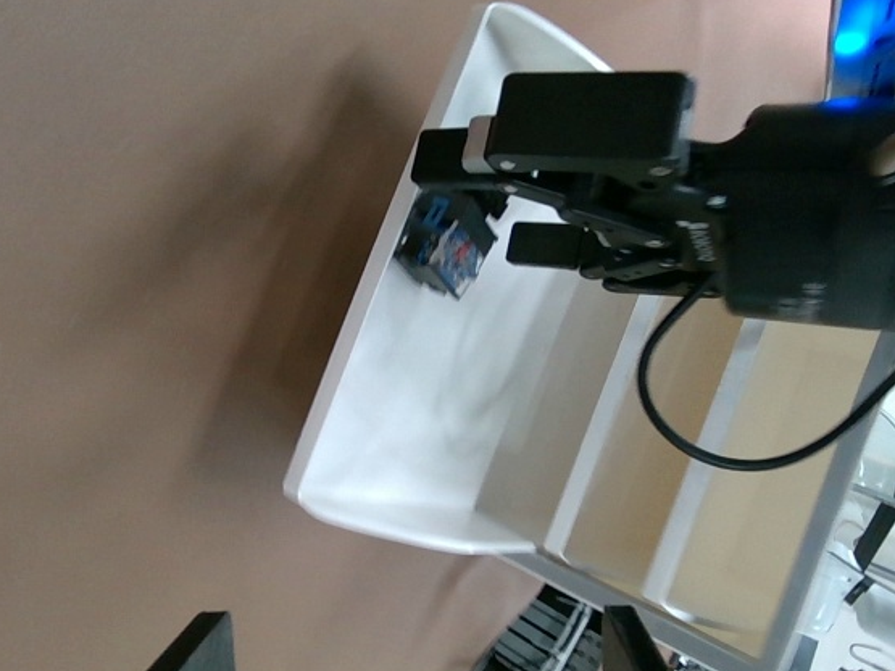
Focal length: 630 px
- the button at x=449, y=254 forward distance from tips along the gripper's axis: 15 centimeters.
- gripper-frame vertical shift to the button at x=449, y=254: 11 centimeters up.
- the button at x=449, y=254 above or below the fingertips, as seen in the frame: Above.
